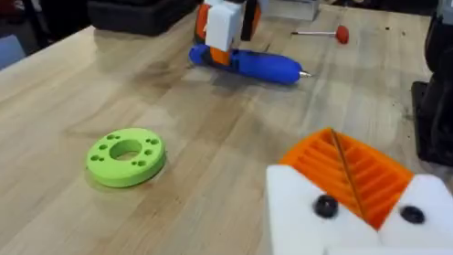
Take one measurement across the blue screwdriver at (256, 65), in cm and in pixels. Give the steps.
Real size ≈ 22.0 cm
Edges: (189, 53), (310, 75)
Size in the image = sqrt((310 - 189)^2 + (75 - 53)^2) = 123 px
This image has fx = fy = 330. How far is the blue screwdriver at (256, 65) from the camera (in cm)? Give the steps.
Distance from the camera = focal length * real size / size in the image = 330 * 22.0 / 123 = 59.0 cm
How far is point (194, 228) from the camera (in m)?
0.335
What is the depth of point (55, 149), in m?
0.427
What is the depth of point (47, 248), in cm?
31.5
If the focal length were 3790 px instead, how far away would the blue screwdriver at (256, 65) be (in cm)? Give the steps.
Distance from the camera = focal length * real size / size in the image = 3790 * 22.0 / 123 = 677.9 cm
